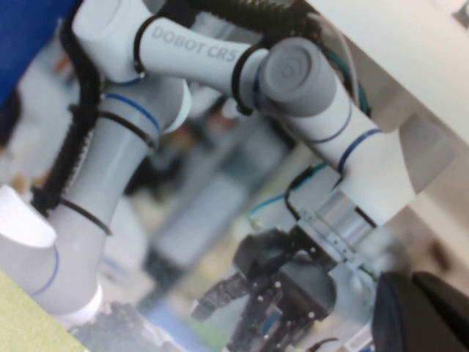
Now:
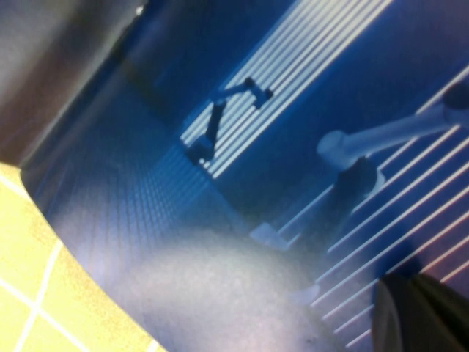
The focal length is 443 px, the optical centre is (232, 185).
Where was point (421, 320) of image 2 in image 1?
on the gripper
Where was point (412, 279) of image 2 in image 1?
on the gripper
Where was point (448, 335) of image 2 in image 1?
on the gripper
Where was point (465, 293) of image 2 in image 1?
on the gripper
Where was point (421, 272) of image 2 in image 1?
on the gripper
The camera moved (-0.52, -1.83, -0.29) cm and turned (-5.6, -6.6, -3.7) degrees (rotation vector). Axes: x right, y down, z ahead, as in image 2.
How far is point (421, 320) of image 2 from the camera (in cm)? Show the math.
In image 1: it moves with the camera, so can't triangulate
Depth by eye ≈ 9.0 cm
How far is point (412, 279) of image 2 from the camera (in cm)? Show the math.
In image 1: it moves with the camera, so can't triangulate
Depth by eye ≈ 11.0 cm
